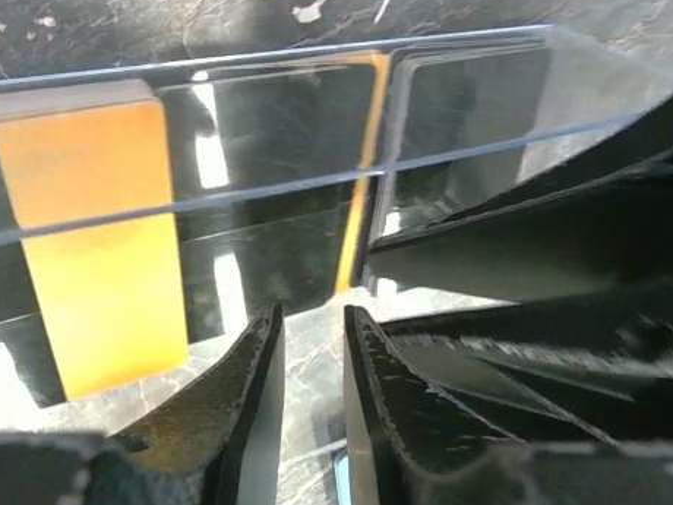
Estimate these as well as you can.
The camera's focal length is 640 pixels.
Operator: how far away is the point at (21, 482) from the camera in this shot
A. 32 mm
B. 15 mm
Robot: A
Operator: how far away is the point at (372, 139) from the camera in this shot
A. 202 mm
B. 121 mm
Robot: A
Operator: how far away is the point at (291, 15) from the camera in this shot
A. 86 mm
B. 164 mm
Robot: B
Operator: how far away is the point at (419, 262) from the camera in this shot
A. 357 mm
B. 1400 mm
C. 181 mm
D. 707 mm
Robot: C
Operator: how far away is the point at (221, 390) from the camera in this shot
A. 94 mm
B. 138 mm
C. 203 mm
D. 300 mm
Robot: A
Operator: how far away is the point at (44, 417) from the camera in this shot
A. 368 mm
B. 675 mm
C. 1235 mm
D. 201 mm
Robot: D
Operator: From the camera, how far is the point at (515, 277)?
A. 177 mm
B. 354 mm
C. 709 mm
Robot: A
